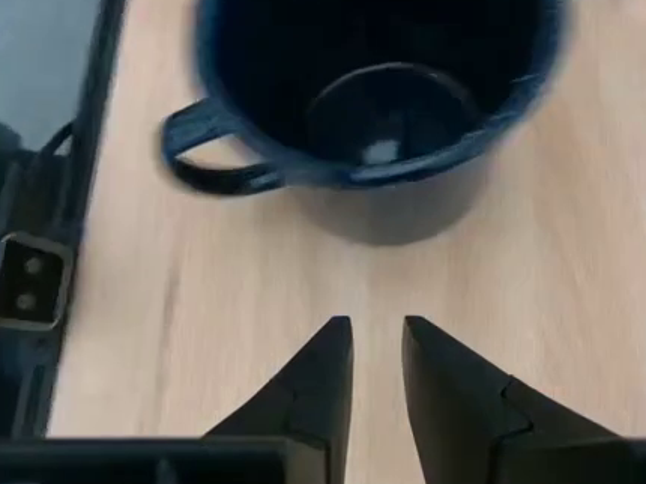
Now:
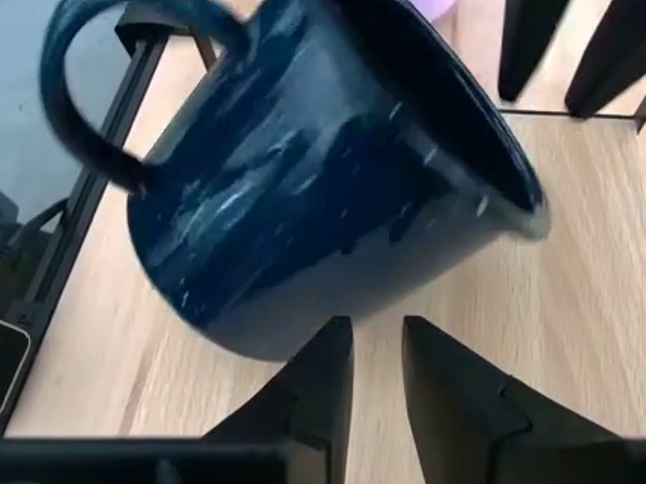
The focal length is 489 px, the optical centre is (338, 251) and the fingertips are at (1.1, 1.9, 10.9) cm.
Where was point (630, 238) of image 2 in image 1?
[623, 113]
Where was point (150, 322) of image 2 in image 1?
[174, 226]
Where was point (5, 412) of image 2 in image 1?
[59, 324]
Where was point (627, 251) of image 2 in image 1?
[619, 131]
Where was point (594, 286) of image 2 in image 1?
[590, 176]
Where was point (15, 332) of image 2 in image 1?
[52, 255]
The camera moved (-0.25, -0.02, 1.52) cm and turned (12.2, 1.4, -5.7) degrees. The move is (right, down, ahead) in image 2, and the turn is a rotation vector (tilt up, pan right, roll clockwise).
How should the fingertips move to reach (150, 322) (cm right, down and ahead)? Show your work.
In image 1: (174, 226)
Lens distortion: small
With the camera's turn undone = (174, 226) rotated by (-12.2, -1.4, 5.7) degrees = (157, 314)
Disparity in y = 314 - 322 = -8 px, too small to triangulate
Depth: about 25.1 cm
Right of the camera = (x - centre x) * depth / focal length = (150 - 338) * 25.1 / 489 = -9.6 cm
Down from the camera = (y - centre y) * depth / focal length = (322 - 251) * 25.1 / 489 = 3.6 cm
From the fingertips = (right, down, depth) - fingertips = (-9.6, 3.6, 25.1) - (1.1, 1.9, 10.9) = (-10.7, 1.7, 14.2) cm
Would closing now pinch that exact spot? no
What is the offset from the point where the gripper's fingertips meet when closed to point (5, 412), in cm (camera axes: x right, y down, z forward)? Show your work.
In image 1: (59, 324)
Lens distortion: small, but there's too little parallax to triangulate reliably
Depth: about 22.9 cm
Right of the camera: about -15.8 cm
Down from the camera: about 7.6 cm
From the fingertips = (right, down, depth) - fingertips = (-15.8, 7.6, 22.9) - (1.1, 1.9, 10.9) = (-16.9, 5.7, 12.0) cm
Would closing now pinch that exact spot? no
